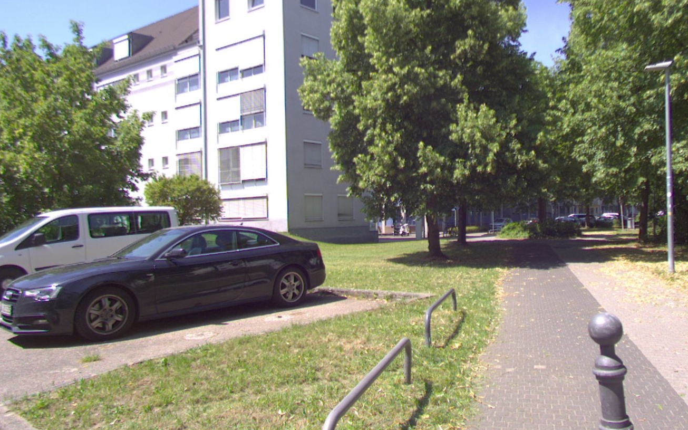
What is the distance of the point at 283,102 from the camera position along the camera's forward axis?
3003cm

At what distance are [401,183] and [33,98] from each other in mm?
14509

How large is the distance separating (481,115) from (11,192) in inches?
664

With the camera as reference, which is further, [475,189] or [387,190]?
[387,190]

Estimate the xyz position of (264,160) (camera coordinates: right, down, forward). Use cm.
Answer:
(-451, -310, 3095)

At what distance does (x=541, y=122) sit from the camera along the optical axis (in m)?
15.3

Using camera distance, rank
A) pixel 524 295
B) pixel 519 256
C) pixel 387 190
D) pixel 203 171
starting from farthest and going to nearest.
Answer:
pixel 203 171, pixel 519 256, pixel 387 190, pixel 524 295

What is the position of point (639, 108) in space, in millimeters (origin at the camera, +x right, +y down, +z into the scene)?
(8161, -2861, 13731)

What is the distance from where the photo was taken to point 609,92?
1301cm

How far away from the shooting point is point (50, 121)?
1935cm

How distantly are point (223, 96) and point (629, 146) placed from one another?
25434 mm

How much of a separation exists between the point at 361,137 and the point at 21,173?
11240 millimetres

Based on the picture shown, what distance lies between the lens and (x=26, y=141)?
20.4 m

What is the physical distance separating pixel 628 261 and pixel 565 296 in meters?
6.96

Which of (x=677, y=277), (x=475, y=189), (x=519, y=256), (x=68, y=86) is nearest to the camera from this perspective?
(x=677, y=277)

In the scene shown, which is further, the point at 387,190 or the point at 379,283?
the point at 387,190

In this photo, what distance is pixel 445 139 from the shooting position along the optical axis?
47.2 ft

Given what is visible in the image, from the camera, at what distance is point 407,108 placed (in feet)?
47.2

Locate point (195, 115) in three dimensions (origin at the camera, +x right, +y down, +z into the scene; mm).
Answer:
(-9457, -6252, 35049)

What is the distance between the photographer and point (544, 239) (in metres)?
28.1

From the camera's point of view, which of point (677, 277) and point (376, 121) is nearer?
point (677, 277)

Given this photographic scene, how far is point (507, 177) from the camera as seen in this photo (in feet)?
46.8

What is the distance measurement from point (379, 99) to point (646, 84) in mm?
7323
